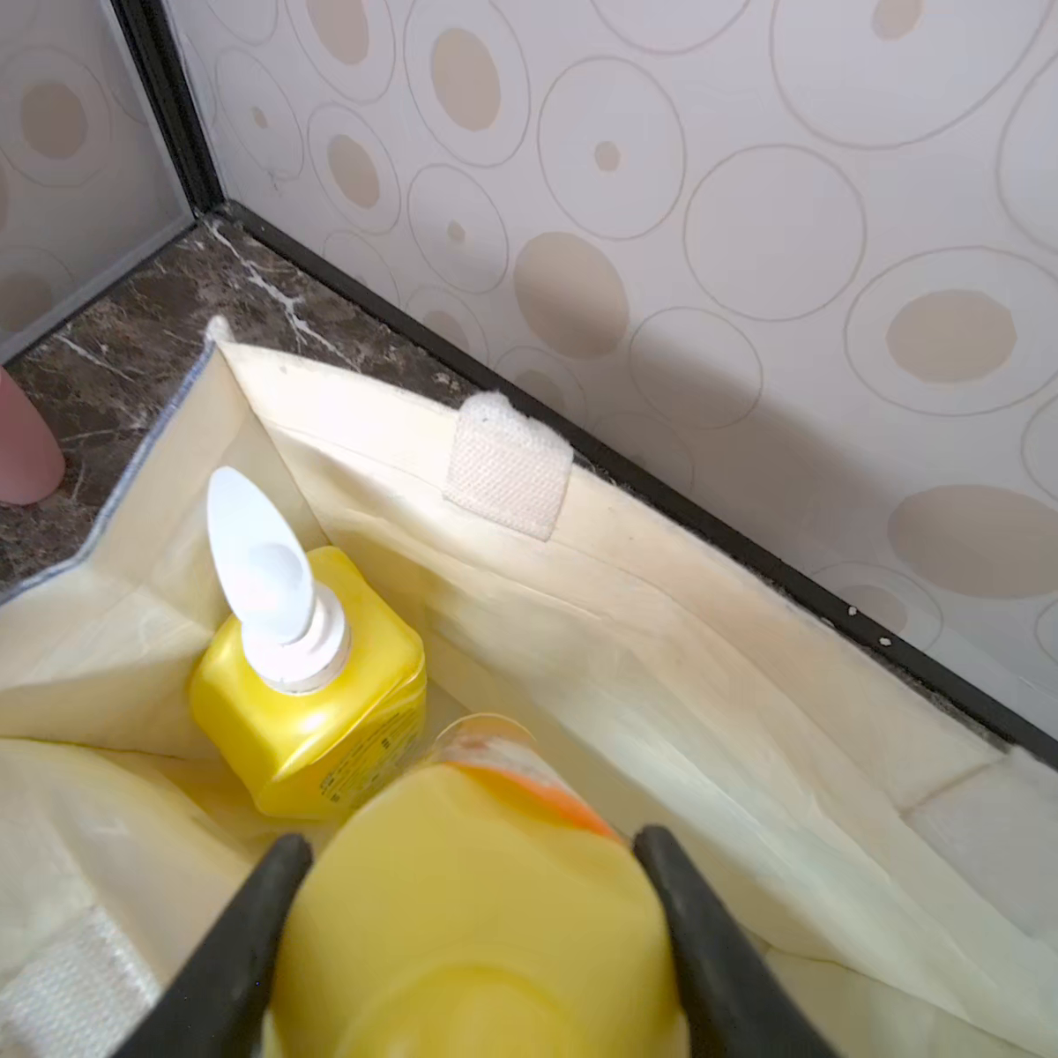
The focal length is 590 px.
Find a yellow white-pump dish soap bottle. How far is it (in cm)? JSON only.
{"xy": [307, 689], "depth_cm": 20.8}
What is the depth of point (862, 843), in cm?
18.0
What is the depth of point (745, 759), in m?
0.22
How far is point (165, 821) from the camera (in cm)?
19.5
